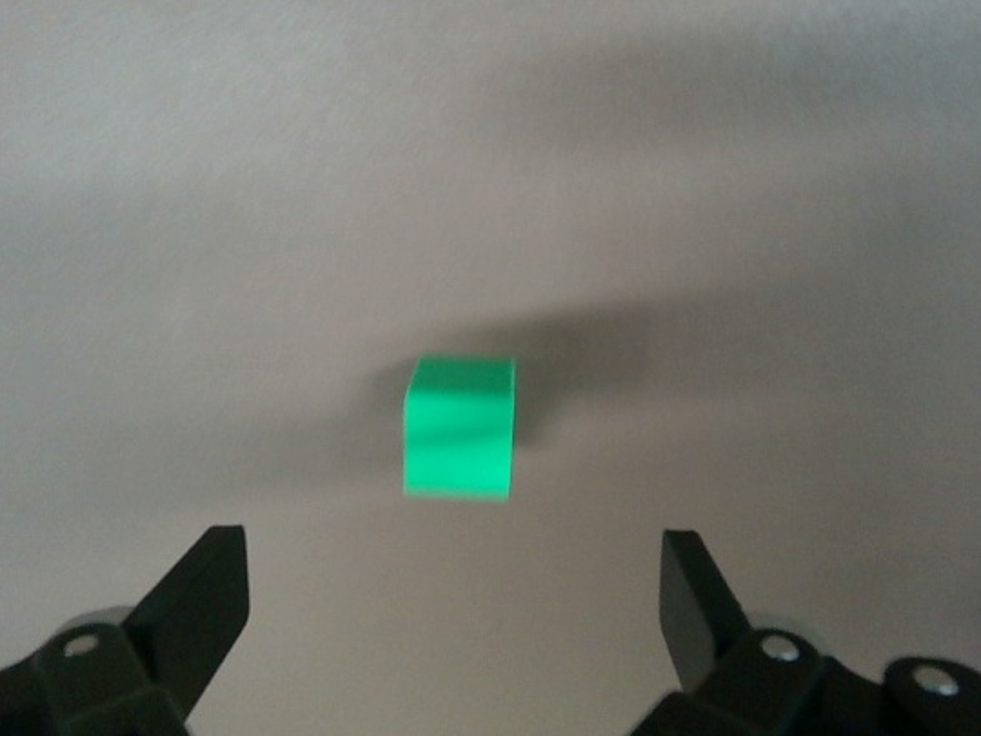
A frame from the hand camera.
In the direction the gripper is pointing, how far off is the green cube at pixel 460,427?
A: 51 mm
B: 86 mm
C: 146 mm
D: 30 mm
A: 51 mm
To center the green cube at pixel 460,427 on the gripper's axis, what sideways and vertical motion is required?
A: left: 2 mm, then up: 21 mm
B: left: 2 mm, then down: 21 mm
A: left: 2 mm, then up: 21 mm
